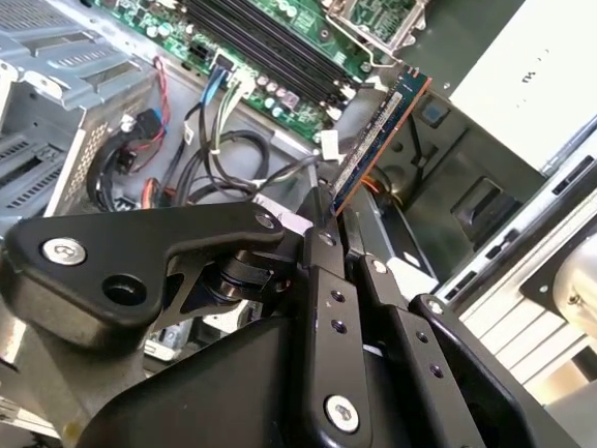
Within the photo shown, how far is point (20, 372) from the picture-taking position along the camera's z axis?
7.1cm

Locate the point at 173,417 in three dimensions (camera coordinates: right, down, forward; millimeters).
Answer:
(-17, 27, 57)

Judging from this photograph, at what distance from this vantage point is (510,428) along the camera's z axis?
0.083m

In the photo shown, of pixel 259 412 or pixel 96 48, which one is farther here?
pixel 96 48

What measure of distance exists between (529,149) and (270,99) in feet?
0.669

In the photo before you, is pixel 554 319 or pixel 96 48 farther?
pixel 554 319

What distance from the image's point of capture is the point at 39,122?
0.370 meters

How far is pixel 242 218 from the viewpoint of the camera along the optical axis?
10.5cm

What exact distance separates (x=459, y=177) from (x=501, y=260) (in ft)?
0.379

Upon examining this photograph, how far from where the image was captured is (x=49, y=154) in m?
0.364

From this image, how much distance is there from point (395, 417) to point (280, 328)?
0.028 meters

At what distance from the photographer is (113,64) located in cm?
29.7

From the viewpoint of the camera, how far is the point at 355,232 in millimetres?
142

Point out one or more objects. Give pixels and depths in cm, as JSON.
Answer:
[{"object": "ram", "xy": [379, 125], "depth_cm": 13.8}]

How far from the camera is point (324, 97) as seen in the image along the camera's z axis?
34.8 cm

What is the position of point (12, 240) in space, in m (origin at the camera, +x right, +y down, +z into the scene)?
(-0.045, 0.003, 0.065)

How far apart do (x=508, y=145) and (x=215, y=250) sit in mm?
200

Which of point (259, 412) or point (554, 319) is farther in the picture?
point (554, 319)
